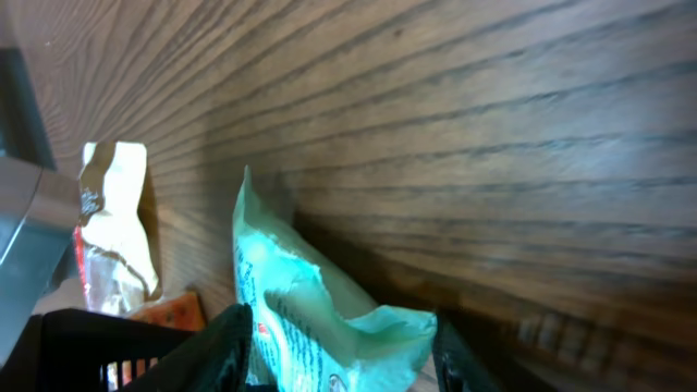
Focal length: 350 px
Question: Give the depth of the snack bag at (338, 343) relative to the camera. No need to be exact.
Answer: 0.09 metres.

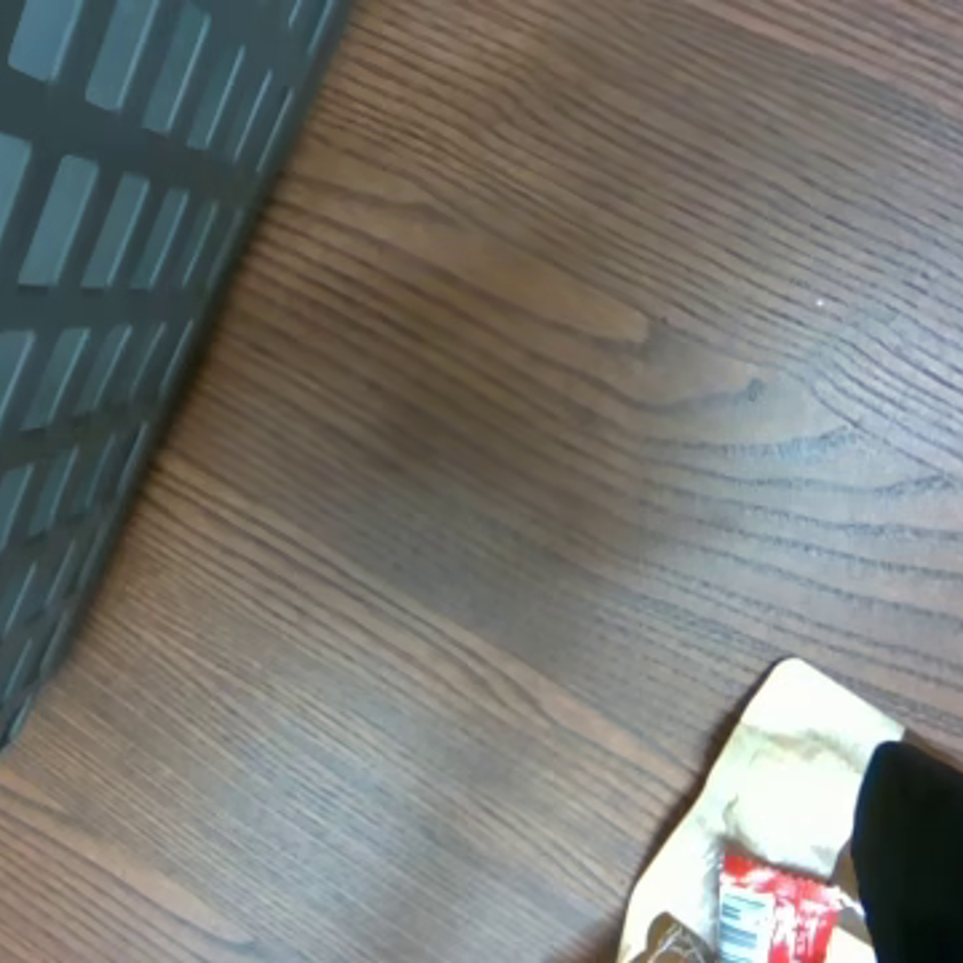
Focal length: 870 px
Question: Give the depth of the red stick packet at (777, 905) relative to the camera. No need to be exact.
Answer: 0.29 metres.

